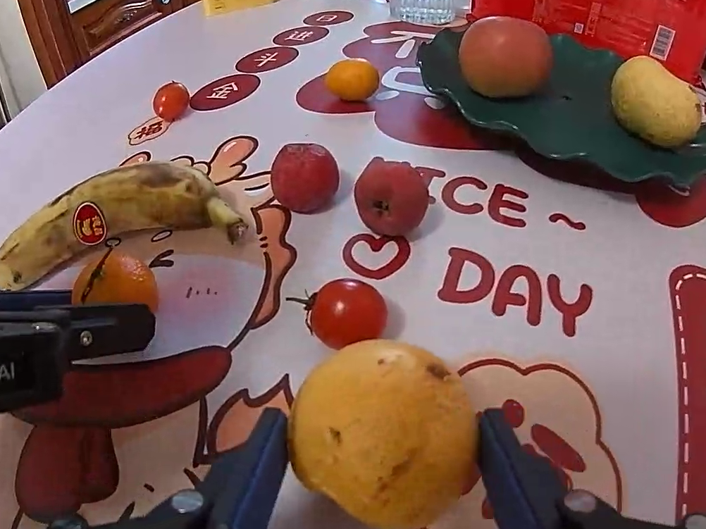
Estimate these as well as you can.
gripper opening for the yellow fruit at [382, 432]: 5.0 cm
real distance the dark green leaf-shaped plate at [566, 120] to the yellow fruit at [382, 432]: 26.3 cm
